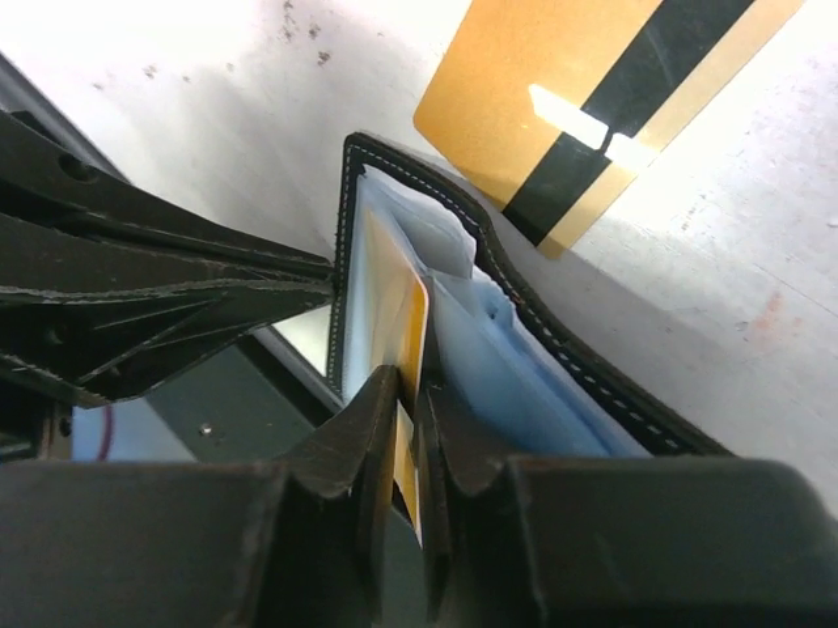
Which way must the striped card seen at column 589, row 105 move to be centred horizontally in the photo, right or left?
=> left
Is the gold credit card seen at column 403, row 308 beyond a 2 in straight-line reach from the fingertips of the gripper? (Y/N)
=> N
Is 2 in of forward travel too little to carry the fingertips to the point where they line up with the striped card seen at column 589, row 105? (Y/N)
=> N
